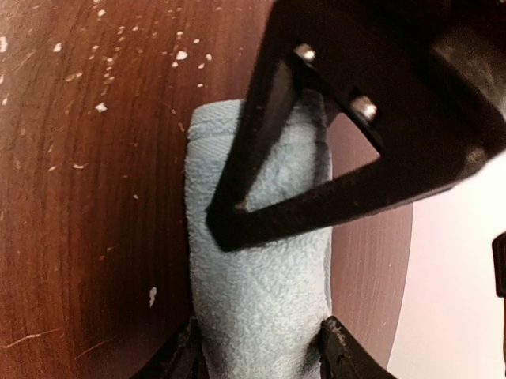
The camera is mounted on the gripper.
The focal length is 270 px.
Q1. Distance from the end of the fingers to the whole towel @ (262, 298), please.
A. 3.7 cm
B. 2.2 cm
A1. B

